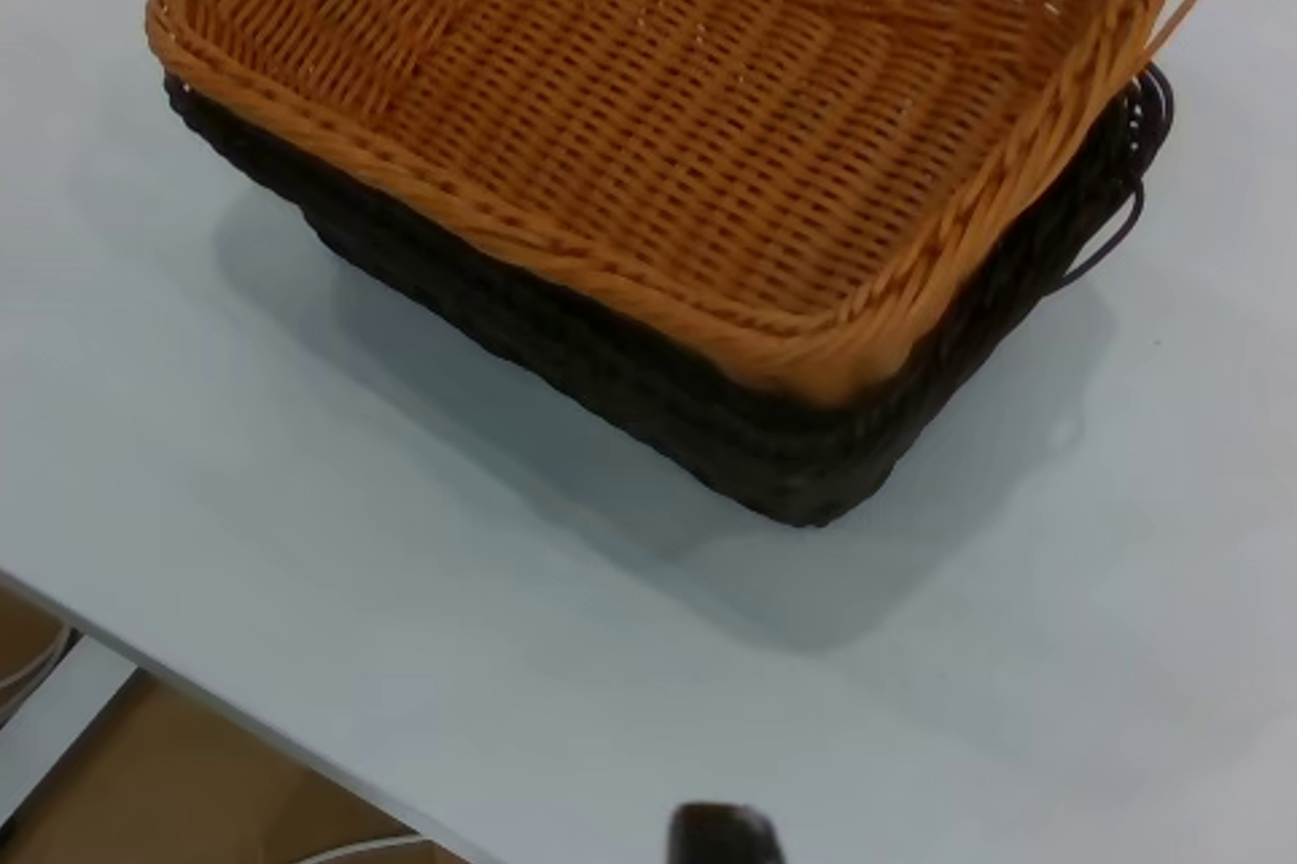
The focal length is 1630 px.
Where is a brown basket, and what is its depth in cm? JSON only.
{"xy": [735, 74], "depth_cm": 57.7}
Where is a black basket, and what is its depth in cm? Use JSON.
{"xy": [803, 464], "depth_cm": 45.3}
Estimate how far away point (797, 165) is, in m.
0.551
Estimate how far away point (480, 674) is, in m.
0.533
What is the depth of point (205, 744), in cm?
150.7
